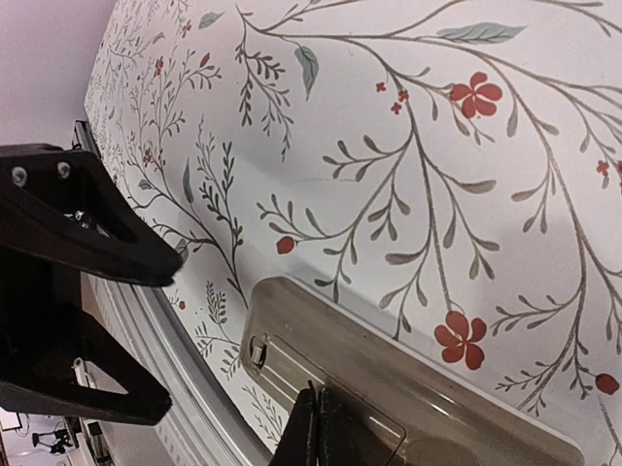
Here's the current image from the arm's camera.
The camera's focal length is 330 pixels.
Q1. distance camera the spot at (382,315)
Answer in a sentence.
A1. It's 10.8 cm away.

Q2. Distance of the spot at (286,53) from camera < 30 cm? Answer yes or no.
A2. Yes

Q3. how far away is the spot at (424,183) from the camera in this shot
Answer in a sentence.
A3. It's about 9.8 cm away.

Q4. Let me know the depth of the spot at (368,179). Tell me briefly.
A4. About 11.1 cm.

